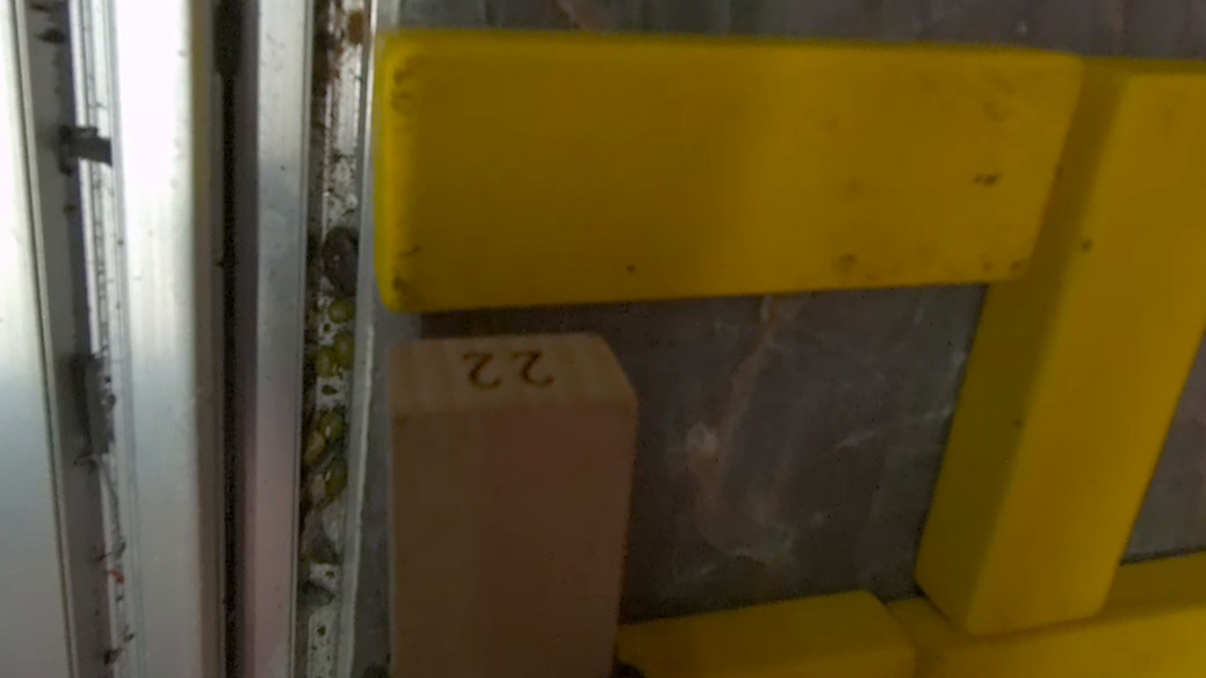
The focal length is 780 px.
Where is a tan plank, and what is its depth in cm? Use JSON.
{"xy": [507, 559], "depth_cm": 8.3}
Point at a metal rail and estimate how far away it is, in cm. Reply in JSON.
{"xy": [159, 199], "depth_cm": 9.7}
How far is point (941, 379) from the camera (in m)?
0.134
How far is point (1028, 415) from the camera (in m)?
0.122
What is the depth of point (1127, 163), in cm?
10.8
